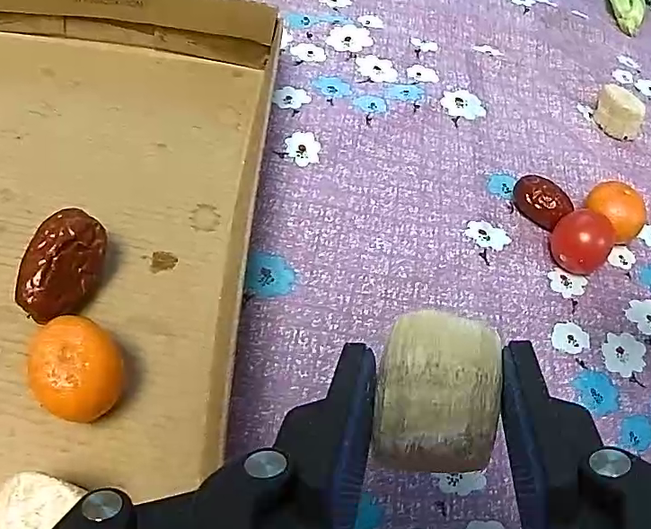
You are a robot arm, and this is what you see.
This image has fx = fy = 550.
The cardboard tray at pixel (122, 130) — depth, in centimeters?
25.0 cm
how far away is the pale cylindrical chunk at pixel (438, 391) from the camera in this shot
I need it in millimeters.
105 mm
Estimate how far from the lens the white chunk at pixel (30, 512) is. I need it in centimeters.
12.9 cm
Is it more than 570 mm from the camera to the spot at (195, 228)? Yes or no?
no
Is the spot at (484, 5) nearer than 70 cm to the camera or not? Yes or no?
yes
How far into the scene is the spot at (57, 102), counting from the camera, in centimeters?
25.1 cm
